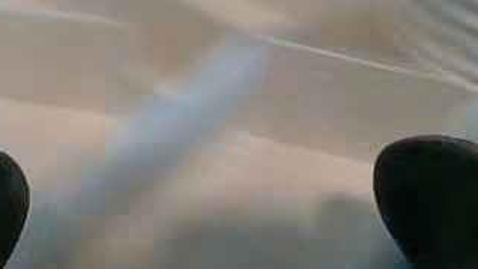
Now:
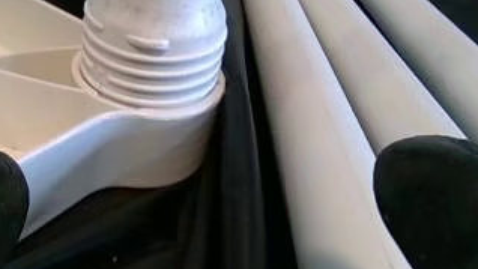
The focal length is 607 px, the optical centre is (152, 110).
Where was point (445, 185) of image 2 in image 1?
on the gripper
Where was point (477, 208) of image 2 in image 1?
on the gripper
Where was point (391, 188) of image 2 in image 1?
on the gripper
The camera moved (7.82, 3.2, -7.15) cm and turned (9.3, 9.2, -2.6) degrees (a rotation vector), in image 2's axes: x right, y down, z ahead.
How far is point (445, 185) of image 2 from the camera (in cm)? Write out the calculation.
Same point in image 1: it moves with the camera, so can't triangulate
Depth ≈ 8.3 cm
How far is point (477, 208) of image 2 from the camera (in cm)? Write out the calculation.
Same point in image 1: it moves with the camera, so can't triangulate
Depth ≈ 7.6 cm
